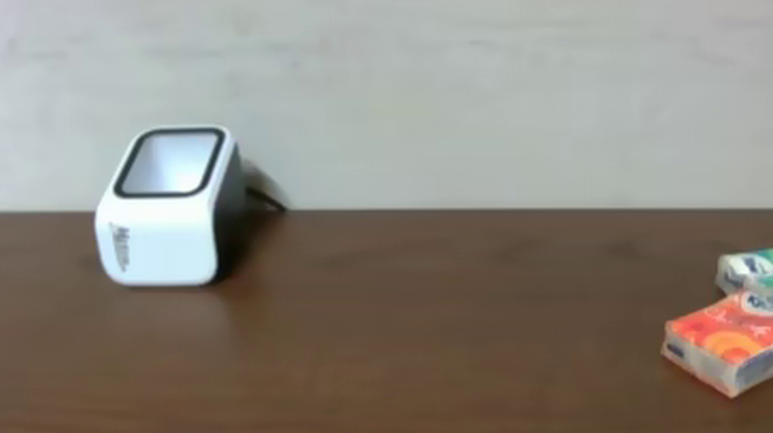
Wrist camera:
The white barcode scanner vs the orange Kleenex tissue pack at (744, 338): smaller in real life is the orange Kleenex tissue pack.
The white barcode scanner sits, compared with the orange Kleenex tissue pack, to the left in the photo.
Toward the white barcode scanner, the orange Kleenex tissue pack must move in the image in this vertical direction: up.
